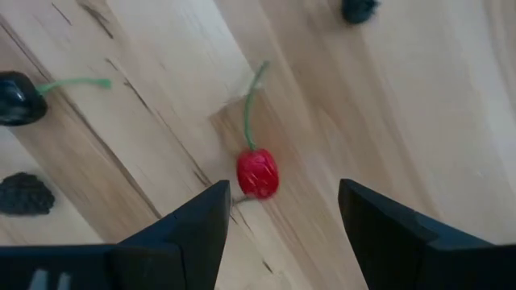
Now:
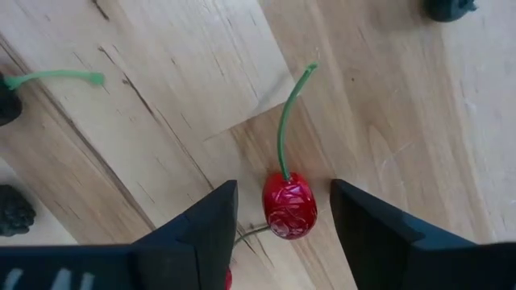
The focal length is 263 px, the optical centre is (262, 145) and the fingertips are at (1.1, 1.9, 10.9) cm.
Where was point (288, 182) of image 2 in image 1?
[254, 153]
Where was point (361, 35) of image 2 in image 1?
[301, 36]
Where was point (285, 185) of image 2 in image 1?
[253, 157]
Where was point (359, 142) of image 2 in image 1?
[311, 123]
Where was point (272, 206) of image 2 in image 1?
[243, 175]
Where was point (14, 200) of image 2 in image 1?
[38, 188]
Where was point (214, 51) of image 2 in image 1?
[191, 54]
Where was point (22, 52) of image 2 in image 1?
[45, 64]
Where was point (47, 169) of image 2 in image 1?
[64, 160]
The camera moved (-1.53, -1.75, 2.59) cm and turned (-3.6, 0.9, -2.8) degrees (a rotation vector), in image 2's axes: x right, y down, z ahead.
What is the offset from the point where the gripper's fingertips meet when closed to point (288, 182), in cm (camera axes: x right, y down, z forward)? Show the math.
Same point in image 1: (254, 153)
Lens distortion: small
Corrected for the turn = (254, 153) rotated by (3.6, -0.9, 2.8) degrees = (250, 136)
Disparity in y = 136 - 182 = -46 px
Pixels from centre = 136 - 145 = -9 px
Depth = (focal length * move down - pixels from centre * move ahead) / disparity = (263 * (-1.75) - (-9) * 2.59) / (-46) = (-460.25 - (-23.31)) / (-46) = -436.94 / (-46) = 9.5 cm
Right of the camera = (x - centre x) * depth / focal length = (288 - 262) * 9.5 / 263 = 0.9 cm
Down from the camera = (y - centre y) * depth / focal length = (182 - 145) * 9.5 / 263 = 1.3 cm
Offset = (right, down, depth) - fingertips = (0.9, 1.3, 9.5) - (1.1, 1.9, 10.9) = (-0.2, -0.6, -1.4) cm
Between the fingers? yes
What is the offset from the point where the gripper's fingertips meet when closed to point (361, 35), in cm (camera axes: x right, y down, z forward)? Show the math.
Same point in image 1: (301, 36)
Lens distortion: small
Corrected for the turn = (301, 36) rotated by (3.6, -0.9, 2.8) degrees = (304, 18)
Disparity in x = 304 - 361 = -57 px
Pixels from centre = 304 - 262 = 42 px
Depth = (focal length * move right - pixels from centre * move ahead) / disparity = (263 * (-1.53) - 42 * 2.59) / (-57) = (-402.39 - 108.78) / (-57) = -511.17 / (-57) = 9.0 cm
Right of the camera = (x - centre x) * depth / focal length = (361 - 262) * 9.0 / 263 = 3.4 cm
Down from the camera = (y - centre y) * depth / focal length = (35 - 145) * 9.0 / 263 = -3.8 cm
Offset = (right, down, depth) - fingertips = (3.4, -3.8, 9.0) - (1.1, 1.9, 10.9) = (2.3, -5.7, -1.9) cm
Between the fingers? no
